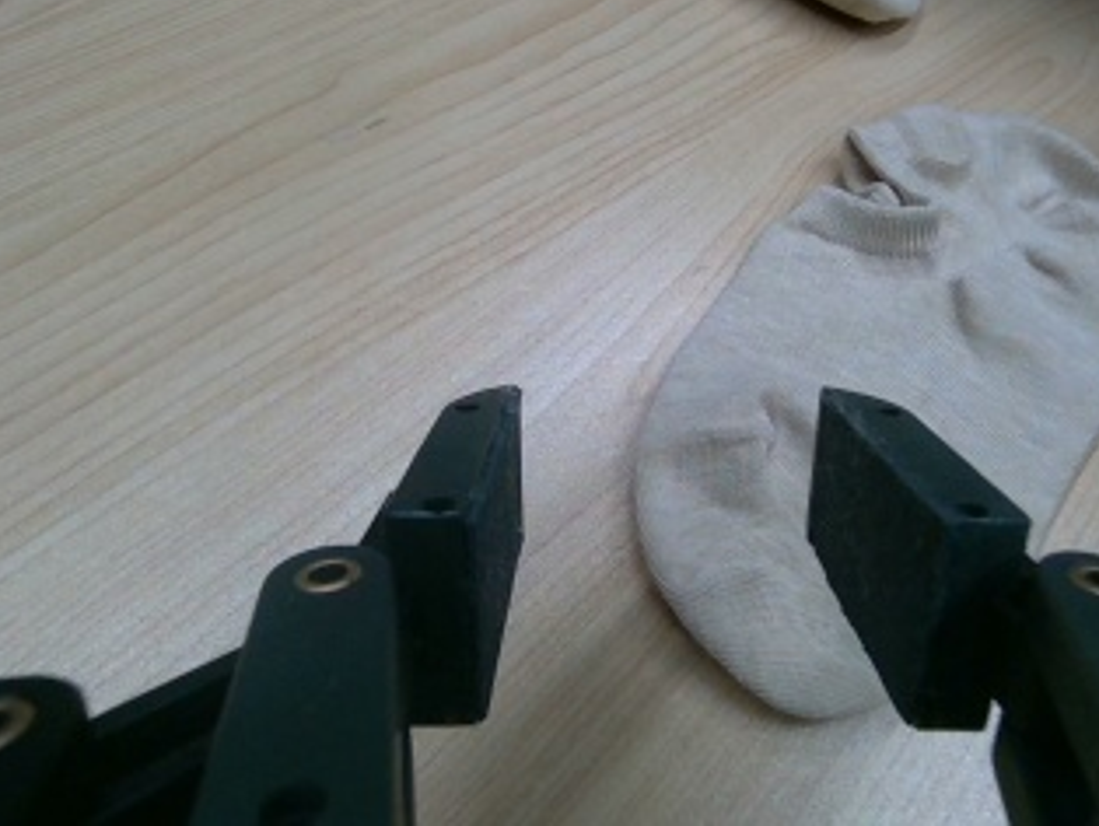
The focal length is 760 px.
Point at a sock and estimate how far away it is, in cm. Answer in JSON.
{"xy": [936, 292], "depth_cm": 18.2}
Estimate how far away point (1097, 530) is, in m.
0.158
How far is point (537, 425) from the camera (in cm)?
15.9
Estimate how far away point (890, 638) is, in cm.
8.1
